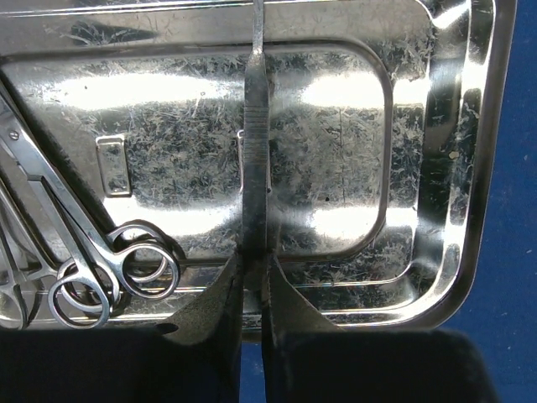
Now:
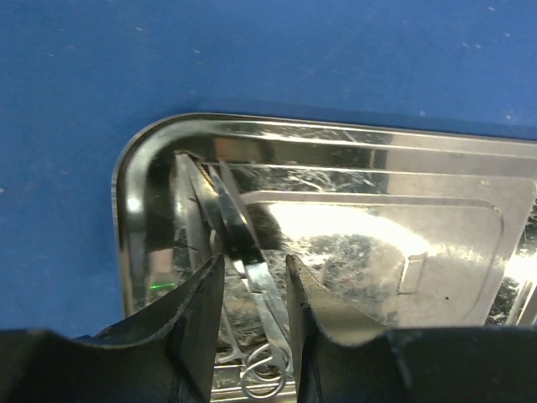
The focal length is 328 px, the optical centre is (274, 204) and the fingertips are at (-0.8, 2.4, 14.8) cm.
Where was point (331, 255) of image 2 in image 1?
[127, 133]
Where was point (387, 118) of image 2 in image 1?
out of view
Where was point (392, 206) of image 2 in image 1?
[192, 58]
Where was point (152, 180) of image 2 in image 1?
out of view
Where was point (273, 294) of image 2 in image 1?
[53, 182]
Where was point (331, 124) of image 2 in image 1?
out of view
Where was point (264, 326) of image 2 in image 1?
[56, 227]
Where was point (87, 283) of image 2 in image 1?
out of view
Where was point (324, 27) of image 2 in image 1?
out of view
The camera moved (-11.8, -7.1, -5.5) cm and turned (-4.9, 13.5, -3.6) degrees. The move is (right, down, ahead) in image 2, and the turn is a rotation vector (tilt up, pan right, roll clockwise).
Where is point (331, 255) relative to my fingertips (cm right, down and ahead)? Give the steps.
Same point in image 1: (127, 133)
Lens distortion: small
With the camera's turn undone = (127, 133) rotated by (4.9, -13.5, 3.6) degrees = (22, 76)
Disparity in x = 22 - 331 = -309 px
Pixels from centre = 22 - 274 = -252 px
Depth = (focal length * move right - pixels from centre * move ahead) / disparity = (328 * (-11.8) - (-252) * (-5.5)) / (-309) = (-3870.4 - 1386) / (-309) = -5256.4 / (-309) = 17.0 cm
Right of the camera = (x - centre x) * depth / focal length = (331 - 274) * 17.0 / 328 = 3.0 cm
Down from the camera = (y - centre y) * depth / focal length = (255 - 204) * 17.0 / 328 = 2.6 cm
Offset = (right, down, depth) - fingertips = (3.0, 2.6, 17.0) - (-0.8, 2.4, 14.8) = (3.8, 0.2, 2.2) cm
Would the fingertips close on that exact spot? maybe
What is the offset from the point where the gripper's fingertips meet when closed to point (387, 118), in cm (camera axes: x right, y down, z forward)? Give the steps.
Same point in image 1: out of view, so can't triangulate
Estimated depth: about 14.8 cm
Right of the camera = (x - centre x) * depth / focal length = (387 - 274) * 14.8 / 328 = 5.1 cm
Down from the camera = (y - centre y) * depth / focal length = (118 - 204) * 14.8 / 328 = -3.9 cm
Offset = (right, down, depth) - fingertips = (5.1, -3.9, 14.8) - (-0.8, 2.4, 14.8) = (5.9, -6.3, 0.0) cm
Would the fingertips close on that exact spot? no
